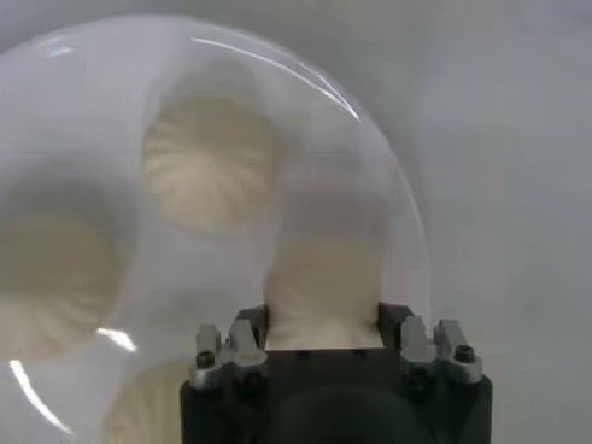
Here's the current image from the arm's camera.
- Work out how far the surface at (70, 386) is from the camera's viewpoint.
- 244 mm
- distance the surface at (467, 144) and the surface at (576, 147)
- 102 mm
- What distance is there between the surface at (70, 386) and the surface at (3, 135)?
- 152 mm
